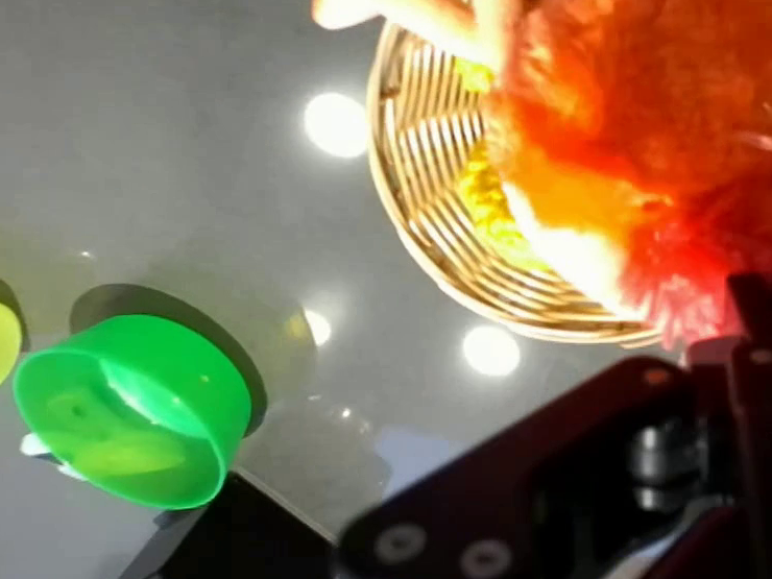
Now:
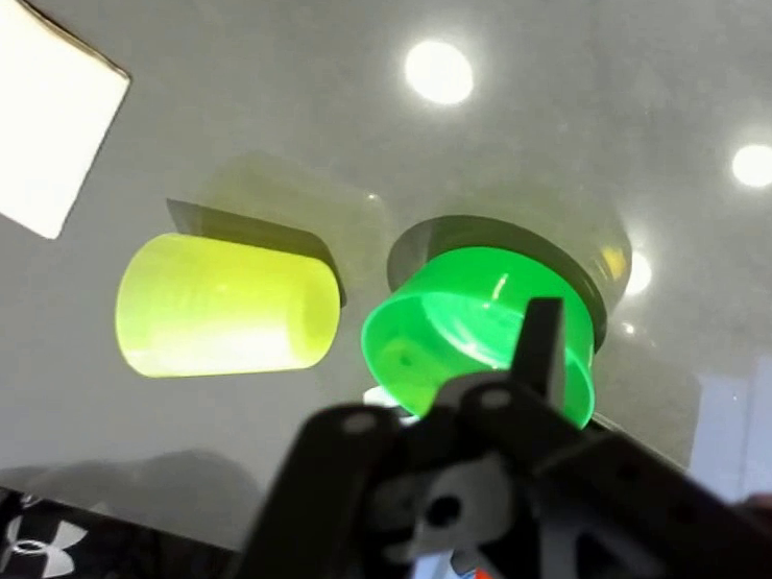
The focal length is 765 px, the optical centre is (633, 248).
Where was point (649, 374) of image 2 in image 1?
[308, 451]
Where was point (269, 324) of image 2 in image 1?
out of view
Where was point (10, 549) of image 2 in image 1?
out of view
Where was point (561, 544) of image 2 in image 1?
on the gripper
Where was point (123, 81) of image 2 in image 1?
out of view
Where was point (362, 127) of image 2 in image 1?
[48, 195]
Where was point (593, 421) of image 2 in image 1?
[262, 492]
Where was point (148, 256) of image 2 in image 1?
out of view
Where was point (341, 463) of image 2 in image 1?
on the gripper
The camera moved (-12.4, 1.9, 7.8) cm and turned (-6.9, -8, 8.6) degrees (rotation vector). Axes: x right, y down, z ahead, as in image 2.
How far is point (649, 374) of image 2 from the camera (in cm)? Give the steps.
Match in image 1: (308, 451)
Lens distortion: small
With the camera's turn undone = (308, 451) rotated by (6.9, 8, -8.6) degrees = (459, 384)
Shift in x = 459 − 649 = -190 px
Pixels from centre = 459 − 633 = -174 px
Depth = (focal length × move right − pixels from centre × move ahead) / shift = (765 × (-12.4) − (-174) × 7.8) / (-190) = (-9486 − (-1357.2)) / (-190) = -8128.8 / (-190) = 42.8 cm
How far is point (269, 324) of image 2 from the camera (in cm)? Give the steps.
Match in image 1: out of view, so can't triangulate
Estimated depth ≈ 37.7 cm
